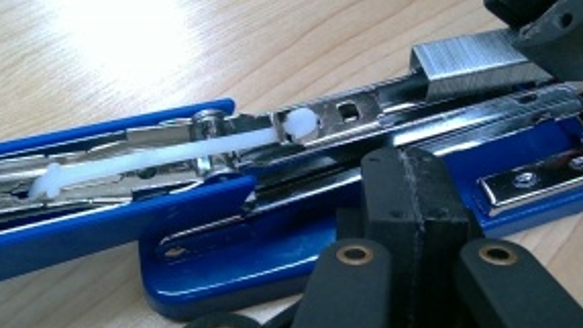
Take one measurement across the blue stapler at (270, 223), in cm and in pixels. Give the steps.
True size ≈ 4.3 cm
Edge pixels: (245, 114), (287, 292)
Size in the image = √((287 - 245)² + (292 - 114)²) = 183 px
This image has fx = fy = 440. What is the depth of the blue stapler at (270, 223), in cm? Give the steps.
Distance = focal length × true size / size in the image = 440 × 4.3 / 183 = 10.3 cm
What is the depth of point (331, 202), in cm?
10.8
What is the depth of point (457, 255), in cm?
6.4
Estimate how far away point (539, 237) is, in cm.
12.3
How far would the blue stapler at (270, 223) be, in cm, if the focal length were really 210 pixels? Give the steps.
Distance = focal length × true size / size in the image = 210 × 4.3 / 183 = 4.9 cm
